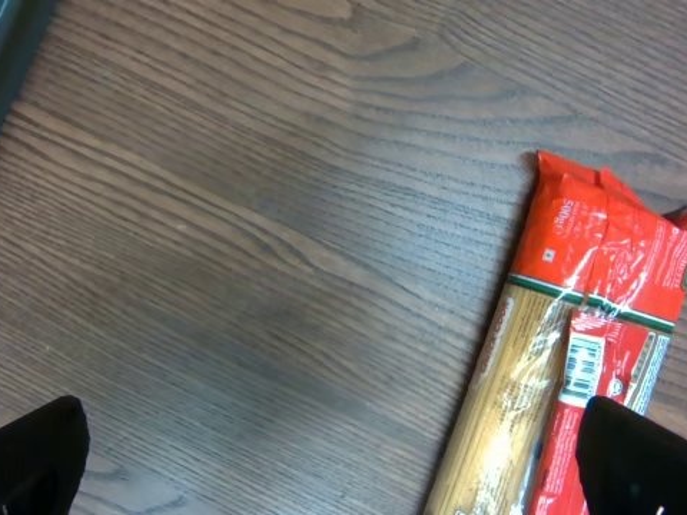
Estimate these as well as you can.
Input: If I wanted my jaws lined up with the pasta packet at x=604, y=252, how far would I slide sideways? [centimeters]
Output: Maybe 13.1cm right.
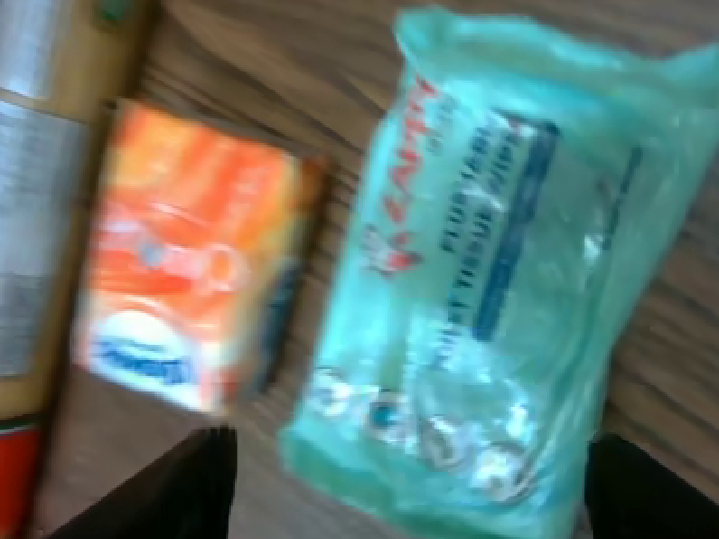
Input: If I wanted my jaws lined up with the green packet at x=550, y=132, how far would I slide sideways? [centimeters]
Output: Maybe 2.8cm right.
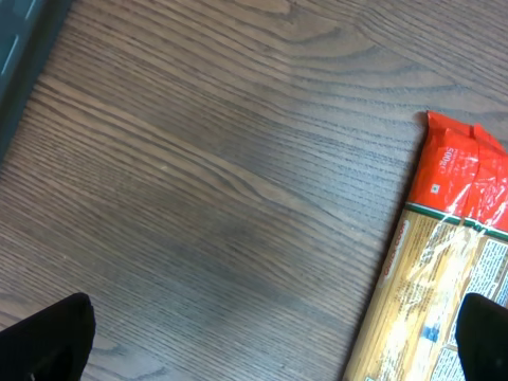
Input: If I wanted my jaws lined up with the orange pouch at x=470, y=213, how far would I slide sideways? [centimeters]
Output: Maybe 13.0cm right.
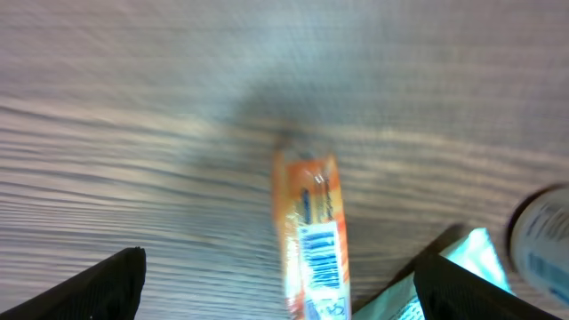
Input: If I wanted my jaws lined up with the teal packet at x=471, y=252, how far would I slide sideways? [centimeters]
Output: Maybe 10.1cm right.
